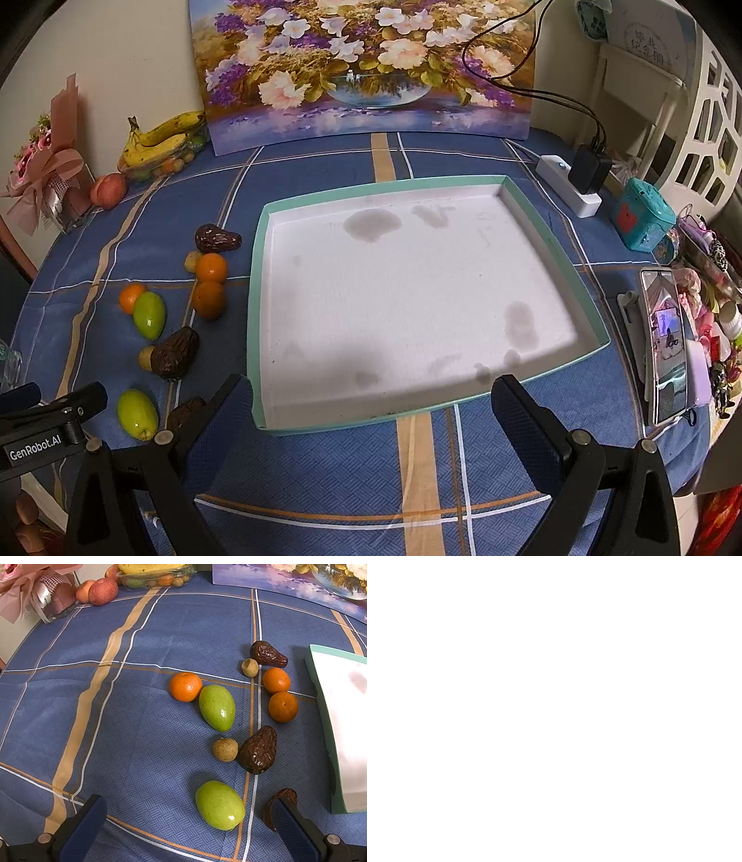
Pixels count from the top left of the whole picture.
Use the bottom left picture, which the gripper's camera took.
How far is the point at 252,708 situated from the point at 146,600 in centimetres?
32.2

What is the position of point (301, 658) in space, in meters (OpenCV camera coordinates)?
(0.174, -0.087, 0.250)

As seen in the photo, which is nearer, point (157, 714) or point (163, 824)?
point (163, 824)

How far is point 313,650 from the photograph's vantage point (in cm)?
23.0

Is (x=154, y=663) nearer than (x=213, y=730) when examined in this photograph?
No

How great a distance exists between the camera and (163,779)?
194 millimetres

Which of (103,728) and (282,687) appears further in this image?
(103,728)

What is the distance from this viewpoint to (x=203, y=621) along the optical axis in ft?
1.00

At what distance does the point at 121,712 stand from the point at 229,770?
14.6 cm

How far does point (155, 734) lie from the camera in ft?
0.72

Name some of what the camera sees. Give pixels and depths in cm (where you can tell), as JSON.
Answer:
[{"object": "banana tub", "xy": [147, 580], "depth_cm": 39.0}, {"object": "pink bouquet", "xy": [36, 582]}]

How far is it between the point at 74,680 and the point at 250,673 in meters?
0.26

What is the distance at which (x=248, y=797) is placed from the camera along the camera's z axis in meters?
0.17

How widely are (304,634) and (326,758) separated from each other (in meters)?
0.21

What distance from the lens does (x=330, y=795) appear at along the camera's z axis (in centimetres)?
15.8

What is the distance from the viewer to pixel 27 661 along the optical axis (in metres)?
0.35

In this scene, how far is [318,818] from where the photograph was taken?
15.0cm

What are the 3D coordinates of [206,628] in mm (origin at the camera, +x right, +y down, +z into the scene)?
(36, -137, 296)
